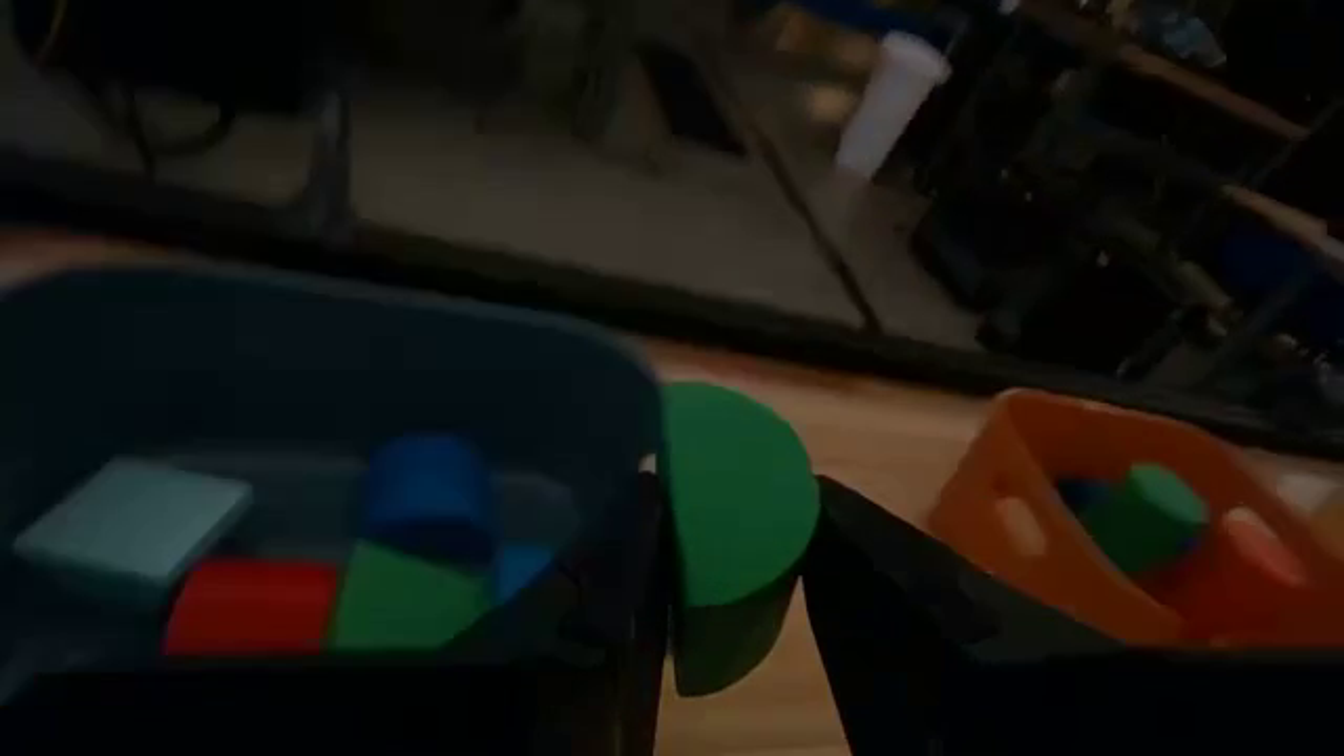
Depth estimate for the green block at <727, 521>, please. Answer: 8.8 cm
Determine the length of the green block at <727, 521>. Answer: 4.2 cm
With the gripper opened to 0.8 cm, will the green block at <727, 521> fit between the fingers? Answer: No
